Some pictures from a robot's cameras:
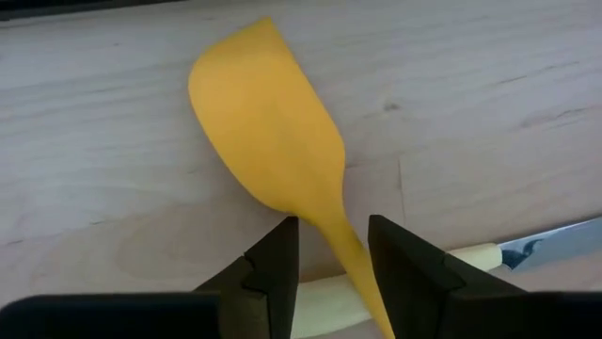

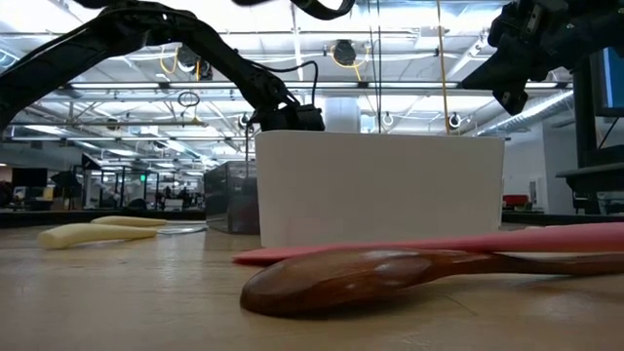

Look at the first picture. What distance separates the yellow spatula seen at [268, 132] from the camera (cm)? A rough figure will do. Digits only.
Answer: 10
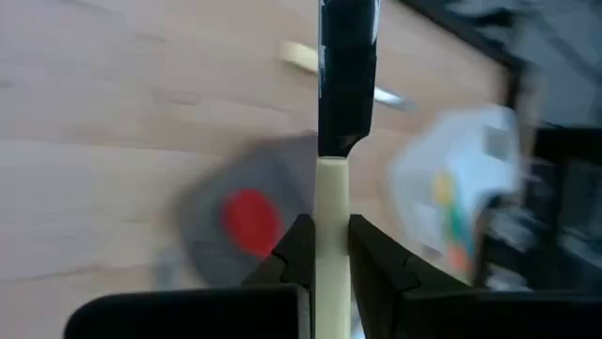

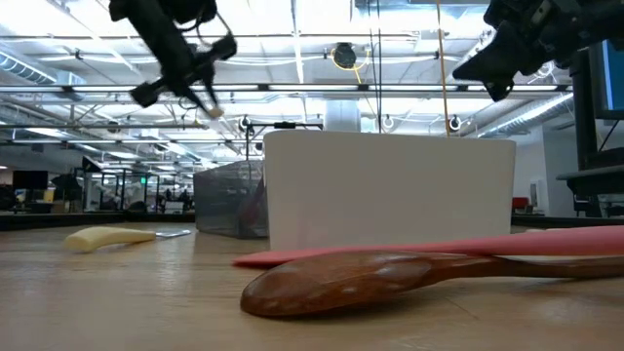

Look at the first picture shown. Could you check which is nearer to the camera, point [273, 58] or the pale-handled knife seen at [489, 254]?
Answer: point [273, 58]
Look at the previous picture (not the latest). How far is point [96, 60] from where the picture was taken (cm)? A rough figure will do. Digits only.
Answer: 21
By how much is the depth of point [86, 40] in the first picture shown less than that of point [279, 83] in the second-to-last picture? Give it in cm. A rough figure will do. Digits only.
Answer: 21
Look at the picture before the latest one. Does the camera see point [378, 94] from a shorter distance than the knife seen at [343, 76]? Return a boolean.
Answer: False
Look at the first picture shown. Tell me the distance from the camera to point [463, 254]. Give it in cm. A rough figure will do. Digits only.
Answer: 13
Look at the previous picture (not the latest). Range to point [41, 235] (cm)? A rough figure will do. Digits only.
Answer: 20
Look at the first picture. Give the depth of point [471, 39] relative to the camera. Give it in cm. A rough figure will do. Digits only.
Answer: 12
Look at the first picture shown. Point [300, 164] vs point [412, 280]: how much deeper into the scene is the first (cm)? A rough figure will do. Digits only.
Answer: 3
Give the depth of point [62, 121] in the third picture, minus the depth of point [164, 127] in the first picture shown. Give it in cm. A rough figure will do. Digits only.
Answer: 10
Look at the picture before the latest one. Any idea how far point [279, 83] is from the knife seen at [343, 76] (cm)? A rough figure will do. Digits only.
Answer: 22
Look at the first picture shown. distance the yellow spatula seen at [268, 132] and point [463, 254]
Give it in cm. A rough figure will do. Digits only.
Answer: 10
